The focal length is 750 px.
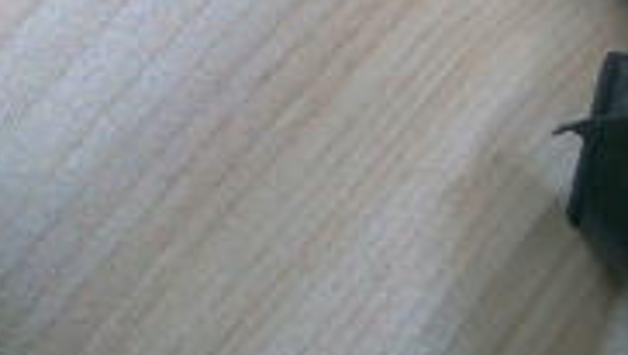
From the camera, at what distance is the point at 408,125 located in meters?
0.11

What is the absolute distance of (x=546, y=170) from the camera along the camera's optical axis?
108 millimetres

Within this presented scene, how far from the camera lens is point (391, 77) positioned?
0.356 feet

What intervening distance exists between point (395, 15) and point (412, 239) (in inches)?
1.30

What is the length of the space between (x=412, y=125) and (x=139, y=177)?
38 mm

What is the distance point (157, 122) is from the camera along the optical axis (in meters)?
0.10

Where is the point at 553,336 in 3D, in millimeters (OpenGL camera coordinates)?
(29, -19, -101)

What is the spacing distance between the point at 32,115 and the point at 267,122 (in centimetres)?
3.2

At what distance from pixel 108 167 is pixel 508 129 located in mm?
55

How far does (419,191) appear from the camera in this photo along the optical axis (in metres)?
0.10

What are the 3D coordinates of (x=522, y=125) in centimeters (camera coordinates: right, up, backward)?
(2.8, 0.7, -11.0)

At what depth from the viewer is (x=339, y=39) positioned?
0.357 feet

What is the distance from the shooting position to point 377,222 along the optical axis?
101mm

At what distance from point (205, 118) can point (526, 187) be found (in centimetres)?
4.4

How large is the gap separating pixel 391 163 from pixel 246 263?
24 mm

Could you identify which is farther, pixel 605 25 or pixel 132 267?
pixel 605 25

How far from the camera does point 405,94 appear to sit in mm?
108

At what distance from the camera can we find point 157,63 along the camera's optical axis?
10.3 cm

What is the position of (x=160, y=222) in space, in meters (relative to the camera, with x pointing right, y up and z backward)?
(-0.020, -0.006, -0.096)
